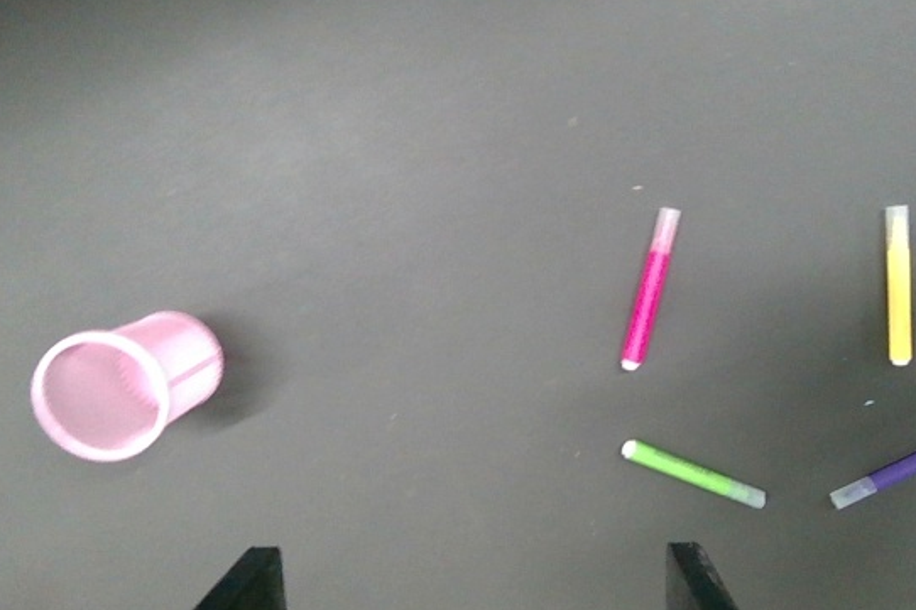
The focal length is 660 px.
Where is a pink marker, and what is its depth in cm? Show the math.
Position in the image: (649, 289)
Edges: (629, 371), (671, 208)
Size in the image = sqrt((671 - 629)^2 + (371 - 208)^2) = 168 px
Real size ≈ 13.5 cm
Distance from the camera = focal length * real size / size in the image = 660 * 13.5 / 168 = 53.0 cm
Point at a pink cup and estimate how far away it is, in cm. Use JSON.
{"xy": [125, 384], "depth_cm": 53.0}
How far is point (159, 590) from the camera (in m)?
0.584
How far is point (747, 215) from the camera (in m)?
0.524
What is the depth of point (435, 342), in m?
0.540
